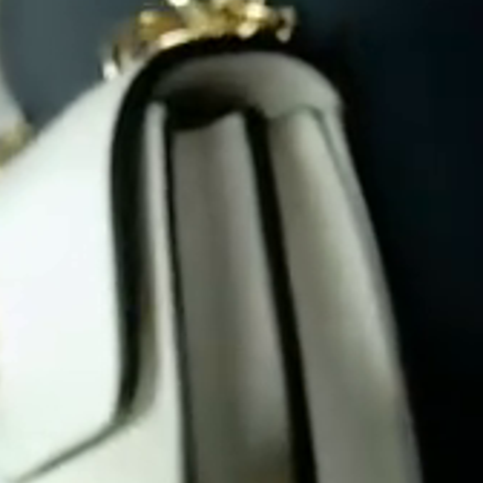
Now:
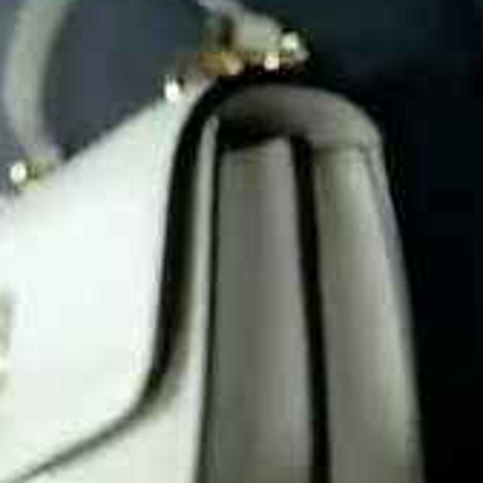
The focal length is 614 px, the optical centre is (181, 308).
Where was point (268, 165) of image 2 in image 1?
moved
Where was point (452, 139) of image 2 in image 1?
moved
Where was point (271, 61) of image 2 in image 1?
moved
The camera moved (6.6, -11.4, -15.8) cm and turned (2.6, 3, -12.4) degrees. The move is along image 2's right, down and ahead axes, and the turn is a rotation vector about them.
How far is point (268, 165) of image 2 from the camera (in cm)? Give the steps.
Same point in image 1: it moved, so can't triangulate
Estimated depth ≈ 12.2 cm
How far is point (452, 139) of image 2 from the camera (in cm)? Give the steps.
Same point in image 1: it moved, so can't triangulate
Estimated depth ≈ 10.8 cm
